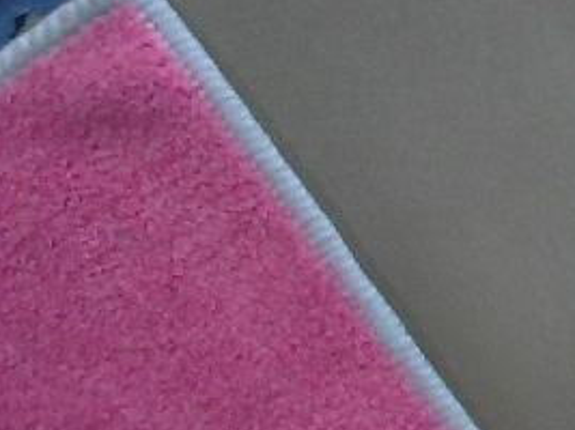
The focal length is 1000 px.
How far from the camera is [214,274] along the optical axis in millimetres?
217

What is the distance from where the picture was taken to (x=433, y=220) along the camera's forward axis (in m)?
0.212

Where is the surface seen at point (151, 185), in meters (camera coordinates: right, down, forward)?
(-0.029, -0.006, 0.217)

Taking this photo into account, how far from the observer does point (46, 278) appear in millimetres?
222

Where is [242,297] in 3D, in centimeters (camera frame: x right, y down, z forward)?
(-1.0, 1.8, 21.7)

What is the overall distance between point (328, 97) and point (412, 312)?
5.0cm

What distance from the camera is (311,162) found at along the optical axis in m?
0.215

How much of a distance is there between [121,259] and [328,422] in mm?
57

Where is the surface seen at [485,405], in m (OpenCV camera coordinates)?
(0.043, 0.041, 0.214)

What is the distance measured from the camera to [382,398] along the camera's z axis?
0.215 m

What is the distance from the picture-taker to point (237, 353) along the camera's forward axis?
8.59 inches

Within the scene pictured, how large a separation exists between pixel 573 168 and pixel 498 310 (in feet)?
0.113

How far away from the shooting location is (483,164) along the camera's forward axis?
0.209 m

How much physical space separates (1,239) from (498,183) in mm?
108

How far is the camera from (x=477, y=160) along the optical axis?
0.209m

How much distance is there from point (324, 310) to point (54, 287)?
0.059 m

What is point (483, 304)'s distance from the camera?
0.212 meters

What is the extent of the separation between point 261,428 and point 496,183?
7.4cm
